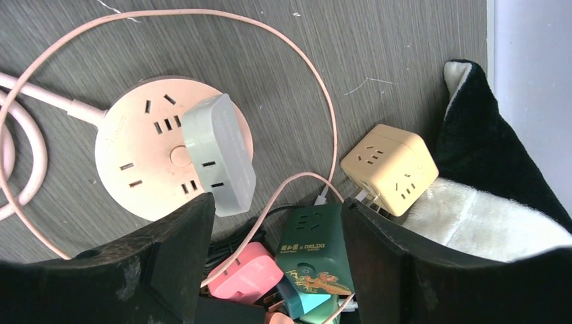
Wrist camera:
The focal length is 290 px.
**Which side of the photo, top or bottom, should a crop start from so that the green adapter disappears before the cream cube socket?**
Bottom.

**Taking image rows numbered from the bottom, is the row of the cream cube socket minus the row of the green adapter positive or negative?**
Positive.

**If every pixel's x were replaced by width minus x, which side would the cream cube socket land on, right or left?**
Left.

